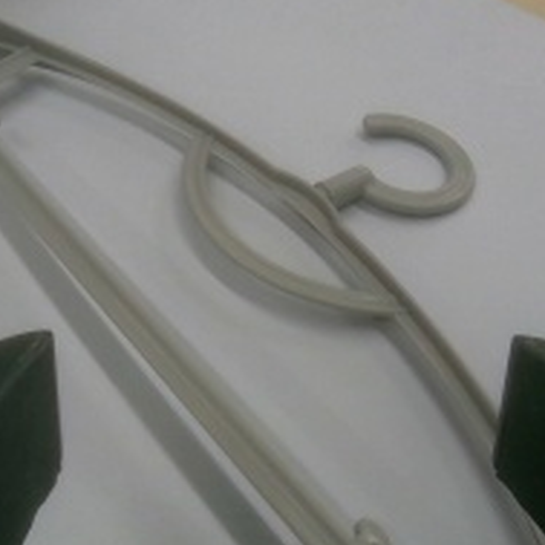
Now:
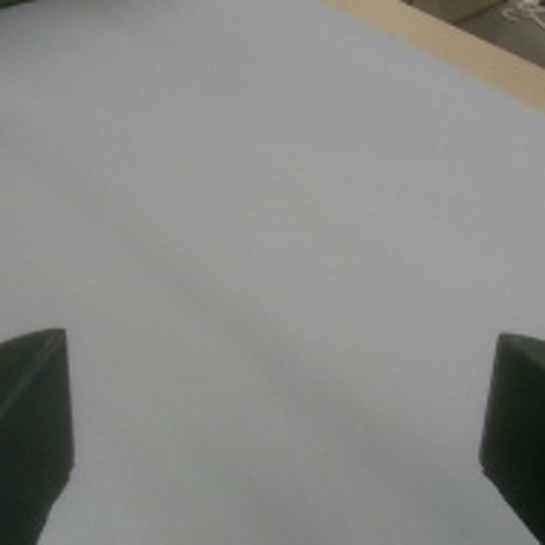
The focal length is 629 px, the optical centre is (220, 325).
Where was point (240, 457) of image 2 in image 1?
[283, 425]
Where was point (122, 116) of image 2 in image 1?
[152, 59]
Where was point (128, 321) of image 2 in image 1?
[158, 276]
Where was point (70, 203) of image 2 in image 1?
[96, 150]
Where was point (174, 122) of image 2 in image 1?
[208, 65]
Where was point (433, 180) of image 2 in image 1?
[493, 128]
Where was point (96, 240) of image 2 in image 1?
[124, 190]
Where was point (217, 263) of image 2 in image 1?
[256, 215]
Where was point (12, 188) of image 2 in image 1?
[34, 134]
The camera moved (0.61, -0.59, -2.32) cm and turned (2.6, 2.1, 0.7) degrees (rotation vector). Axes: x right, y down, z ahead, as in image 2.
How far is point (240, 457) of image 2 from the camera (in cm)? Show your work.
Same point in image 1: (283, 425)
Lens distortion: small
With the camera's turn undone = (283, 425) rotated by (-2.6, -2.1, -0.7) degrees = (262, 454)
Disparity in x = 262 - 240 = 22 px
Pixels from centre = 262 - 220 = 42 px
Depth = (focal length · move right - pixels from centre · move ahead) / disparity = (629 · 0.61 - 42 · (-2.32)) / 22 = (383.69 - (-97.44)) / 22 = 481.13 / 22 = 21.9 cm
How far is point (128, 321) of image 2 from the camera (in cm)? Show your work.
Same point in image 1: (158, 276)
Lens distortion: small
With the camera's turn undone = (158, 276) rotated by (-2.6, -2.1, -0.7) degrees = (134, 305)
Disparity in y = 305 - 321 = -16 px
Pixels from centre = 305 - 325 = -20 px
Depth = (focal length · move down - pixels from centre · move ahead) / disparity = (629 · (-0.59) - (-20) · (-2.32)) / (-16) = (-371.11 - 46.4) / (-16) = -417.51 / (-16) = 26.1 cm
